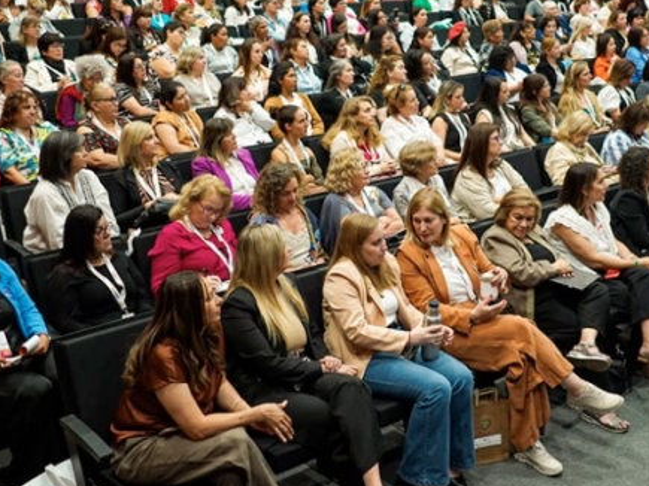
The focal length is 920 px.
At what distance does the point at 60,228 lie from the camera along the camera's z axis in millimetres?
4129

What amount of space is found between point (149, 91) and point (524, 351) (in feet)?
11.9

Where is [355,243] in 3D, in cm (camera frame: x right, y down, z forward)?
(12, 0, 347)

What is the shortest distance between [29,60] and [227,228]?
3.67m

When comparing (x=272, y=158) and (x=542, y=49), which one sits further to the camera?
(x=542, y=49)

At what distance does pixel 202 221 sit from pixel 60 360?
3.33 feet

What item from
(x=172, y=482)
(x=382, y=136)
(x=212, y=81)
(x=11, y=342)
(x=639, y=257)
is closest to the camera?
(x=172, y=482)

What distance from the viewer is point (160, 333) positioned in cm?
288

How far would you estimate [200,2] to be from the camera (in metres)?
9.34

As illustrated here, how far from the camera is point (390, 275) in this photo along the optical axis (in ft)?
11.8

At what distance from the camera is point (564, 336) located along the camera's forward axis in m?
4.06

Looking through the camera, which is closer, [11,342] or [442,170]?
[11,342]

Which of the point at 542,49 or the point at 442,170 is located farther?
the point at 542,49

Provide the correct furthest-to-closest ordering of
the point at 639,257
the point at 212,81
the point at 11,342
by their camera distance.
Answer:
the point at 212,81 > the point at 639,257 > the point at 11,342

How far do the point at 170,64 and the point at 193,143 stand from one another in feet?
6.66

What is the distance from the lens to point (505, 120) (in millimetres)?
6151

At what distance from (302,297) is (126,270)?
73 cm

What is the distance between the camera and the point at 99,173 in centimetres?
462

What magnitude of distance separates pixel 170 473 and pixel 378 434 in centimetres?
74

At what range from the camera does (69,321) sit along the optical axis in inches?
138

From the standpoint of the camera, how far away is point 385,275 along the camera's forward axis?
355 cm

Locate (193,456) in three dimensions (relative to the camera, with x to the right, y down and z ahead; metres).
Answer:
(-0.39, 0.64, 2.80)

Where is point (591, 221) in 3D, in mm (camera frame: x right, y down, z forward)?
(1286, -104, 4381)
